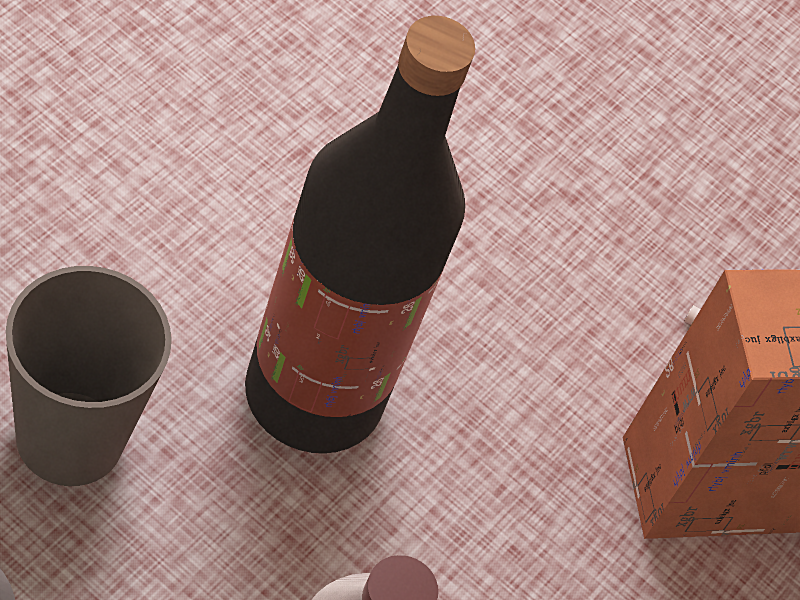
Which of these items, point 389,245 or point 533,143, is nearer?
point 389,245

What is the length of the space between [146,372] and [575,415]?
252 millimetres

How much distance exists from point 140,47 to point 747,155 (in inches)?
14.40

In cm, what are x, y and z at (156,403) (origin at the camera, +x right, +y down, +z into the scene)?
(-12.7, 5.4, 119.4)

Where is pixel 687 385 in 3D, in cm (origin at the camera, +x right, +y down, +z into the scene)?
(14.5, 4.3, 114.9)

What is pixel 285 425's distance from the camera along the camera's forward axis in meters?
1.183

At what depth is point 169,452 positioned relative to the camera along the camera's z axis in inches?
46.47

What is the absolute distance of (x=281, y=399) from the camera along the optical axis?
3.829 ft

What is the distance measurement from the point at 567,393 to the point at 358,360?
0.175m

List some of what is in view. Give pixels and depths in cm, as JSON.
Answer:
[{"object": "bottle", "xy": [364, 255], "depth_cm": 104.2}]

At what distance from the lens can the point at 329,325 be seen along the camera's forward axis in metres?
1.095

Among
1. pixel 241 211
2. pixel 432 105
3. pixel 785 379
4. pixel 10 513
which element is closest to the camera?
pixel 432 105

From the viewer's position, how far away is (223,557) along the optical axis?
1155 millimetres

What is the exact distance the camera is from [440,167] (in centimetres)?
102.6

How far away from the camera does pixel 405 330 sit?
43.69 inches

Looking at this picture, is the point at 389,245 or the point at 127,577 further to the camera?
the point at 127,577

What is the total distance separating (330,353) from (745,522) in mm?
255

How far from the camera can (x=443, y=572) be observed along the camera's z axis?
1177 millimetres
